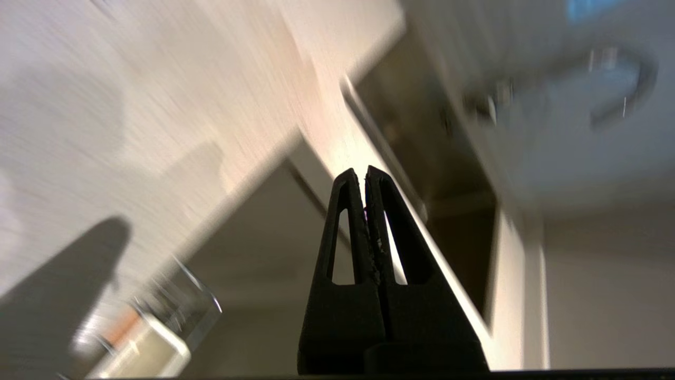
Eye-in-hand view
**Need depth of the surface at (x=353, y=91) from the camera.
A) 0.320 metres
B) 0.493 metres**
B)

